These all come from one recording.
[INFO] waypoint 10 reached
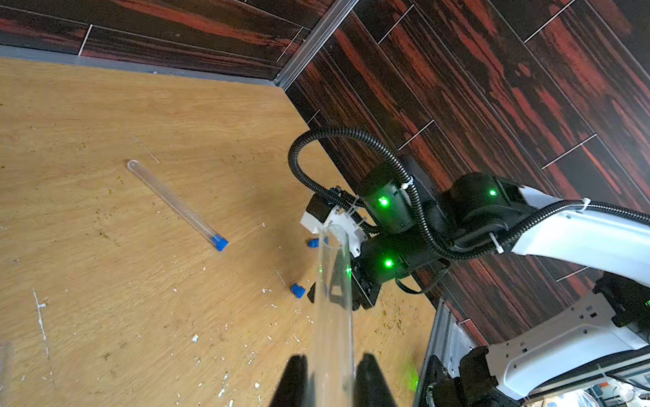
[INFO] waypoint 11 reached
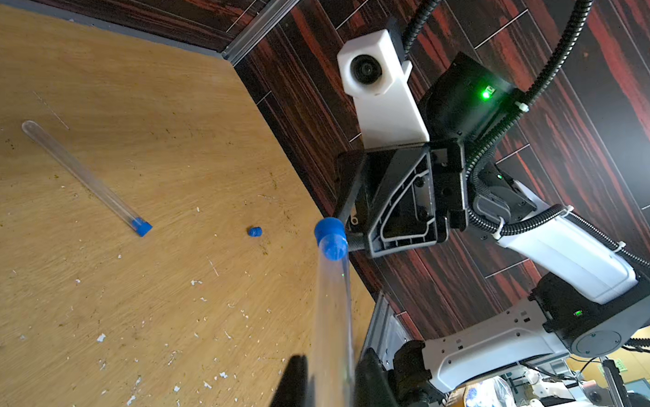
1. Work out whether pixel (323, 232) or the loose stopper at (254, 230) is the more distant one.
The loose stopper at (254, 230) sits farther back.
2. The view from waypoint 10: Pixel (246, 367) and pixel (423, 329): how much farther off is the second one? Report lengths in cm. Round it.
My estimate is 34 cm.
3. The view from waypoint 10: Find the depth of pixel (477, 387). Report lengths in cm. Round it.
Around 50 cm.
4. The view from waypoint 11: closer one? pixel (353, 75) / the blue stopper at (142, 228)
I'd say pixel (353, 75).
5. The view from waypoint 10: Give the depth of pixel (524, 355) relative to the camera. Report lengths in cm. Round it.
The depth is 46 cm.
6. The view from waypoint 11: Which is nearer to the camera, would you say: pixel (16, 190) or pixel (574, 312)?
Pixel (16, 190) is the nearer one.
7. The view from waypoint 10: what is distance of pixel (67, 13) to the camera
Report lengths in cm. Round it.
39 cm.
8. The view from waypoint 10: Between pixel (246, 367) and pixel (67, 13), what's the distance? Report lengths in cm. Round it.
My estimate is 47 cm.
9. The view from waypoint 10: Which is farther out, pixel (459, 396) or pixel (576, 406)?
Pixel (576, 406) lies farther out.
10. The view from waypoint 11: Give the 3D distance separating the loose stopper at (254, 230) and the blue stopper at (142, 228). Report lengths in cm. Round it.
Straight line: 20 cm.
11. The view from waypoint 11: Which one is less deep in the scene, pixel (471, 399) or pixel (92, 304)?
Pixel (92, 304) is nearer the lens.
